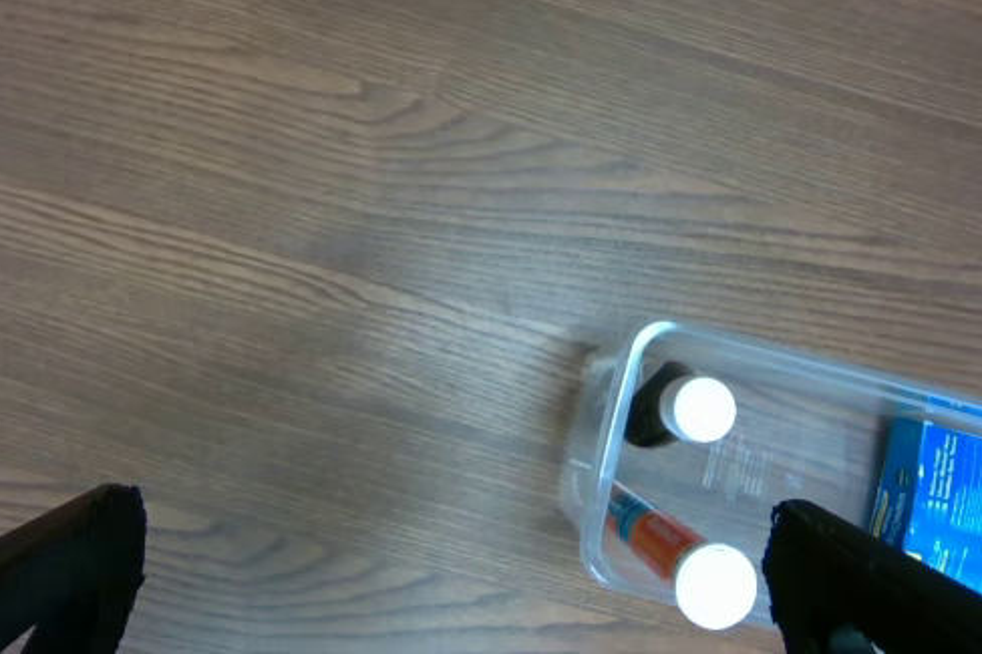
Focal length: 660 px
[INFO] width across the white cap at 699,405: 1.3 inches
